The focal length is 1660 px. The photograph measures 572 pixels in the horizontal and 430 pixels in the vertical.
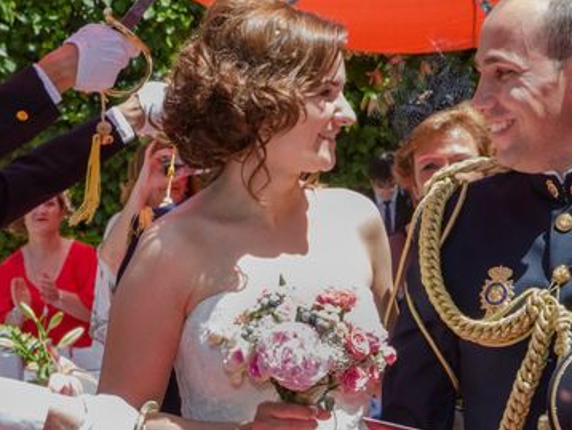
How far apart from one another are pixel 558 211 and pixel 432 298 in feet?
1.04

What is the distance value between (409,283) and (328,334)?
210 mm

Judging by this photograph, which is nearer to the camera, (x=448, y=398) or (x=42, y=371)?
(x=448, y=398)

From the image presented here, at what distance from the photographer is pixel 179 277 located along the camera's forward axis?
12.6 feet

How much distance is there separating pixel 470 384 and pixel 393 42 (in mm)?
6031

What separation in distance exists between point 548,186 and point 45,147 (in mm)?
2296

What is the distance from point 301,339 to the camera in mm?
3546

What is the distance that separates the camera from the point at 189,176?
644 cm

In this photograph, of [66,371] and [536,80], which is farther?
[66,371]

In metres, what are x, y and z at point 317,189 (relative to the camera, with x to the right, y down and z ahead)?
(0.08, -0.07, 4.32)

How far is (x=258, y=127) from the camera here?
3.99 m

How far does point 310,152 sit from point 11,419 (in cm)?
128

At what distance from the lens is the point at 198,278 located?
151 inches

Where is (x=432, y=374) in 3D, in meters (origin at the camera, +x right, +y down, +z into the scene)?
(0.31, 0.34, 3.48)

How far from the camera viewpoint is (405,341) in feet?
11.6

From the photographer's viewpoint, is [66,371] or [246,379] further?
[66,371]

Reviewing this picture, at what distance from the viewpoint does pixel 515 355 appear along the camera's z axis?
331 cm

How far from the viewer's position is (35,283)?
817 centimetres

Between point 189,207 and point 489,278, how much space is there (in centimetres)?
91

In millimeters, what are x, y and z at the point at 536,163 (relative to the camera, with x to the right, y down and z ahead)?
(515, -105, 3416)

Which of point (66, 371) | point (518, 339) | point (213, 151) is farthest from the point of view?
point (66, 371)

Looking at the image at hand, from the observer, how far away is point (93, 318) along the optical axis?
7.19 m

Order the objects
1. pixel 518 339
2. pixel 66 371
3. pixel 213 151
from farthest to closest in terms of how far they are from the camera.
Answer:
pixel 66 371
pixel 213 151
pixel 518 339
